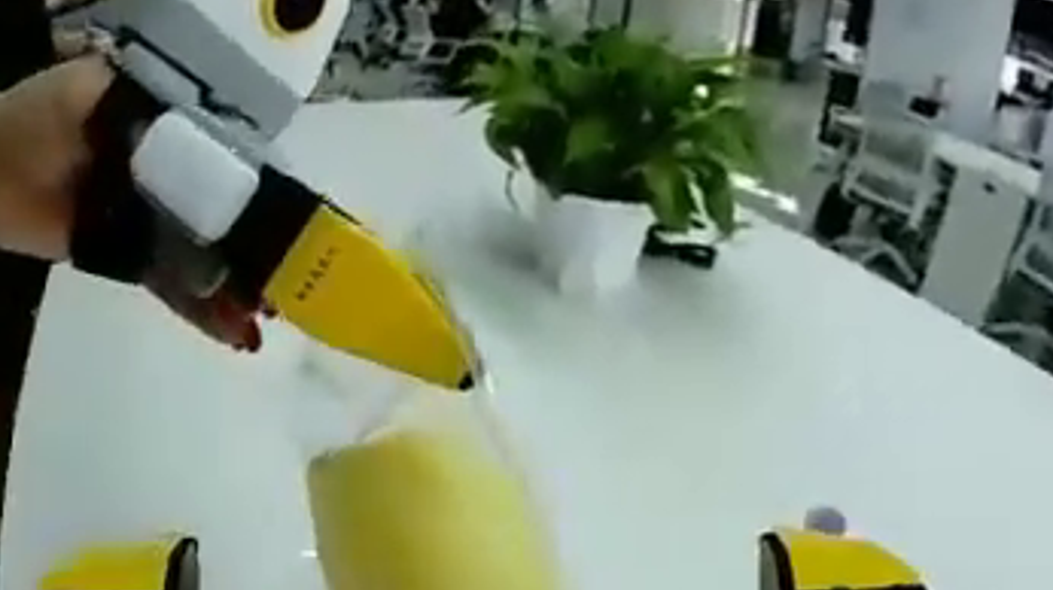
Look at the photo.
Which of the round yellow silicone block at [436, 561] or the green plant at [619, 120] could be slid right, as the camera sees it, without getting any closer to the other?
The green plant
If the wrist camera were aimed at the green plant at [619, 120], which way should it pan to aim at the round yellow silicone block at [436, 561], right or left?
Left
